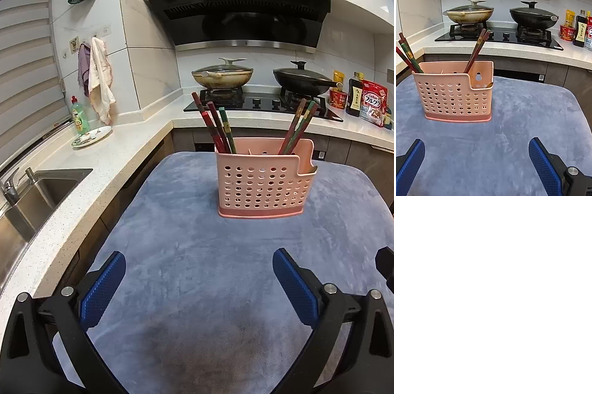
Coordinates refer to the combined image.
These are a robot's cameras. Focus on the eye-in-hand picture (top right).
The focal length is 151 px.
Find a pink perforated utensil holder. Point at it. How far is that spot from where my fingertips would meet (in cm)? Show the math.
Where the fingertips would meet: at (478, 142), depth: about 12.9 cm
Pink perforated utensil holder: at (455, 96), depth: about 34.5 cm
Ahead = object depth - fingertip depth = 34.5 - 12.9 = 21.6 cm
Right of the fingertips: about -5.0 cm
Down from the fingertips: about -4.8 cm
Straight-line distance = sqrt(ahead^2 + right^2 + down^2) = sqrt(21.6^2 + (-5.0)^2 + (-4.8)^2) = 22.7 cm
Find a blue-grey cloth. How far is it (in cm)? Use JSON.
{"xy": [476, 168], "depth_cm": 29.0}
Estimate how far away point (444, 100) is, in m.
0.356
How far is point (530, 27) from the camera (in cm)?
79.6
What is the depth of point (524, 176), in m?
0.269
